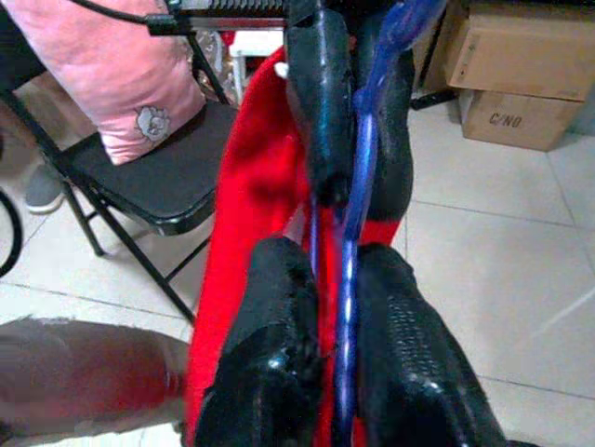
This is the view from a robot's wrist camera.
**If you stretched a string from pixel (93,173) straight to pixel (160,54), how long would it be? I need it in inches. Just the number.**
11.4

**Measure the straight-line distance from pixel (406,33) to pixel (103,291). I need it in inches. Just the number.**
45.6

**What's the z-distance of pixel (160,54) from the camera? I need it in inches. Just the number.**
29.5

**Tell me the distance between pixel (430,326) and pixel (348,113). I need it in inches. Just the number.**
1.9

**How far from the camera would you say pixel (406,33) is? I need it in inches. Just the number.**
2.5

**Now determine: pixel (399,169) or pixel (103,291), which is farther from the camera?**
pixel (103,291)

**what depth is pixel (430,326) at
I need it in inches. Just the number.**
2.5

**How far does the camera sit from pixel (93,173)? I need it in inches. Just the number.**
31.6

